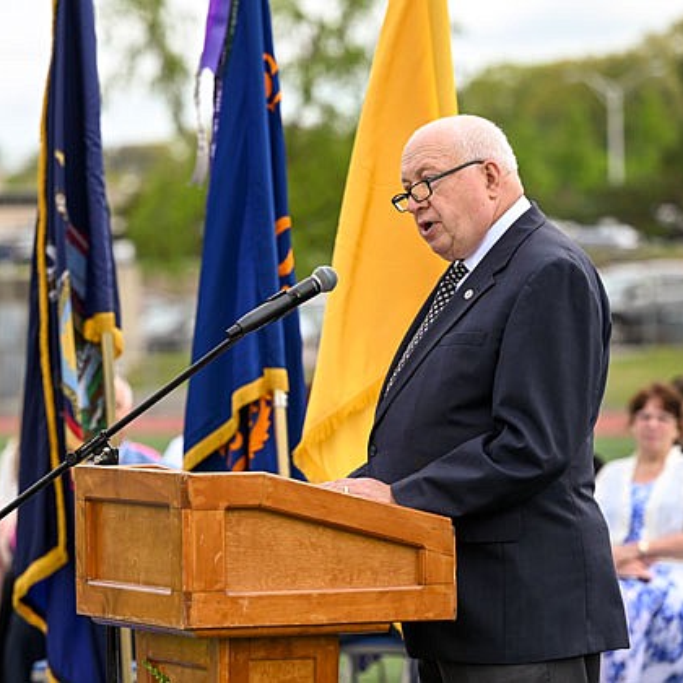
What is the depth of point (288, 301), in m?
7.395
